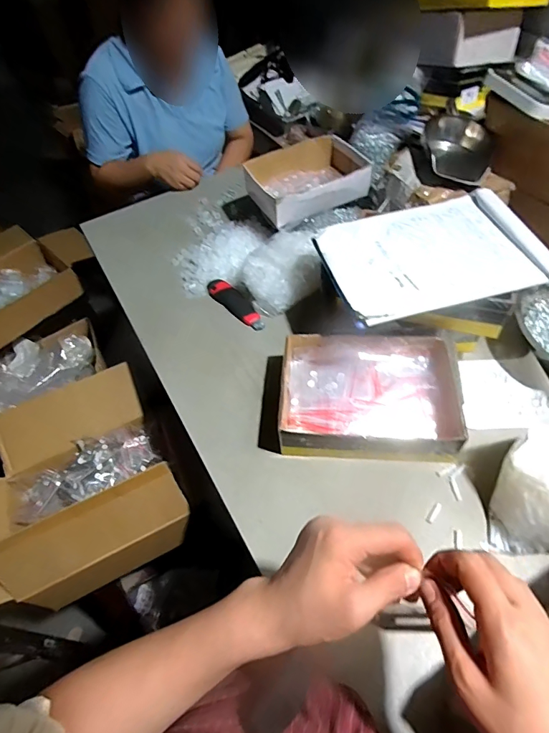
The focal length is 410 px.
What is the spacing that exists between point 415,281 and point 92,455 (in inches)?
26.31

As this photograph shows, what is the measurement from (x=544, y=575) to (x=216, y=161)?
4.067 feet

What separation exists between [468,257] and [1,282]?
4.042ft

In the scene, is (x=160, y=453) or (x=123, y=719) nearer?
(x=123, y=719)

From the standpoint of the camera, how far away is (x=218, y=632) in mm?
309

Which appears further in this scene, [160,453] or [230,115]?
[230,115]

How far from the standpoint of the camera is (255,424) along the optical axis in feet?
2.138

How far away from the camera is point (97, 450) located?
2.685 feet

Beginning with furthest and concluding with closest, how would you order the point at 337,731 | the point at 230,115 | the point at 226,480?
the point at 230,115
the point at 226,480
the point at 337,731

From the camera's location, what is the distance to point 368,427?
0.592 m

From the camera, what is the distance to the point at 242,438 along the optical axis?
639 millimetres

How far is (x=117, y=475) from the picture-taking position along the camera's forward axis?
0.799 meters

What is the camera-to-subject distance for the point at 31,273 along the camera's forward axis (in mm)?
1280

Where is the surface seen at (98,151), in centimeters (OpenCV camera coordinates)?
(-45.2, -55.2, 106.4)

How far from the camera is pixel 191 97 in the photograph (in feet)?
3.557

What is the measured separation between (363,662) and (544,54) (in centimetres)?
98.2

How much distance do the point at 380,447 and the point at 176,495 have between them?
0.350 meters

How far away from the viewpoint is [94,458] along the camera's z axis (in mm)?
808

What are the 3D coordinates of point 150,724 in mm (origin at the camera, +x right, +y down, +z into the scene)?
(-93, 268, 311)

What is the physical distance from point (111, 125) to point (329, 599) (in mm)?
1159

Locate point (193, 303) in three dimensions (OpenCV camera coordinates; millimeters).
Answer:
(-159, -125, 819)

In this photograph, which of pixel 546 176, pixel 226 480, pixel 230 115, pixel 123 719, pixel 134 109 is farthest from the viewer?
pixel 230 115

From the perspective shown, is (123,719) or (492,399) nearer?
(123,719)
